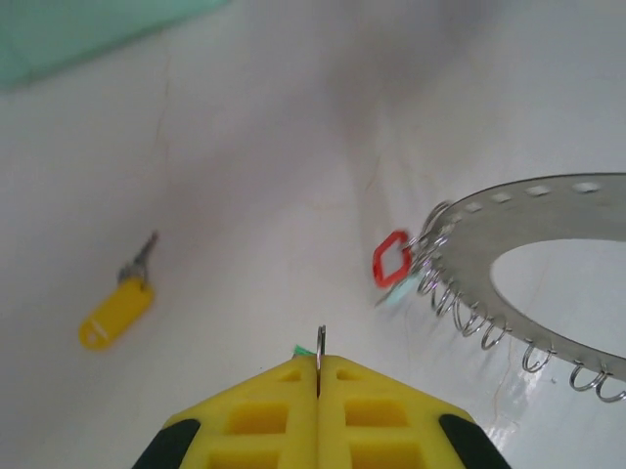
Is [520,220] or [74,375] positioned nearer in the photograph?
[520,220]

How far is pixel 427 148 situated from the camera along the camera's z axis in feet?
0.959

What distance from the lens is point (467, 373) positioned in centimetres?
22.4

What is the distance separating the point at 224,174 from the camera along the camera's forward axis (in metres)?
0.273

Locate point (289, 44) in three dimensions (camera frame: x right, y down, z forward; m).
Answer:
(-0.021, -0.165, 0.332)

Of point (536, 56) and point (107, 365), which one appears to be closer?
point (107, 365)

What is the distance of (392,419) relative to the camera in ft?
0.235

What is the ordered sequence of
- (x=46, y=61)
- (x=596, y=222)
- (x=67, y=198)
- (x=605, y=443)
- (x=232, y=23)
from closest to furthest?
1. (x=596, y=222)
2. (x=605, y=443)
3. (x=67, y=198)
4. (x=46, y=61)
5. (x=232, y=23)

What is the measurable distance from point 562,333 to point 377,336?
117 millimetres

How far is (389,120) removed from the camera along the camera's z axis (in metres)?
0.302

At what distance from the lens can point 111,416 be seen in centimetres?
20.5

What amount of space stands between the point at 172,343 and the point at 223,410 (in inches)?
6.75

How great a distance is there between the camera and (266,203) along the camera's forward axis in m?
0.265

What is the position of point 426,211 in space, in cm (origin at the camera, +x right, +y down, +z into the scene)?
(7.9, -1.6, 26.8)

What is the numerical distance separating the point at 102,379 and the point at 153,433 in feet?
0.138

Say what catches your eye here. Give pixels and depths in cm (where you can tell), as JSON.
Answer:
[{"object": "keyring", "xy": [469, 229]}, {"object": "yellow-tagged key", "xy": [115, 312], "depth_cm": 22.3}, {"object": "red tag", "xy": [391, 260], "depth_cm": 25.1}]

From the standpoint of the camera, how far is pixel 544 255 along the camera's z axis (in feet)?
0.848
